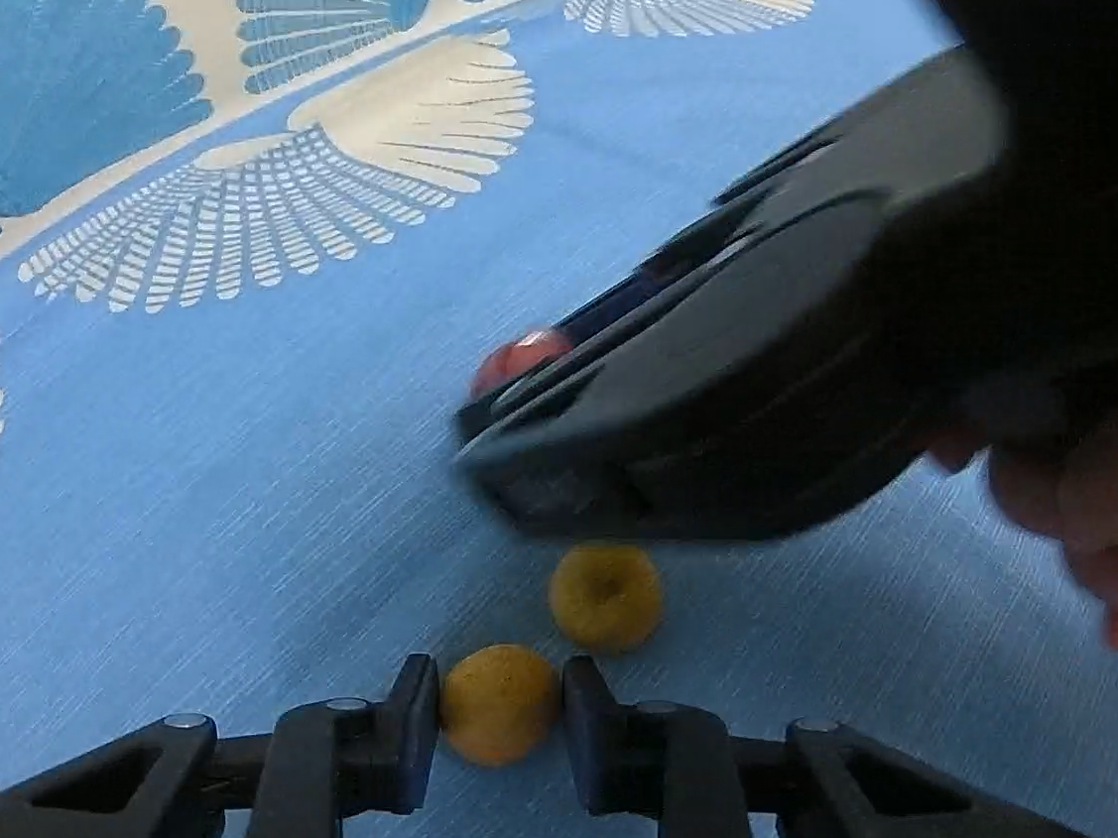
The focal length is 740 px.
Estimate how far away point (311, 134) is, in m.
0.321
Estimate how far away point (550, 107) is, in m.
0.317
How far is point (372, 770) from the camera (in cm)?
9.9
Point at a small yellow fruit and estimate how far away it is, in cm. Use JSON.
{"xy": [498, 702], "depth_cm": 13.7}
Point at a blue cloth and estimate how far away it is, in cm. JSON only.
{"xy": [227, 477], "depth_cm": 21.4}
